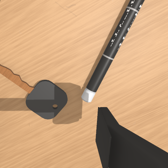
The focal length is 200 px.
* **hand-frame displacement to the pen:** Right: 6.0 centimetres / up: 4.2 centimetres / forward: 2.2 centimetres
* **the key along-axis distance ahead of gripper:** 2.4 centimetres
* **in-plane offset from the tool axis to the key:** Right: 1.1 centimetres / up: 1.0 centimetres
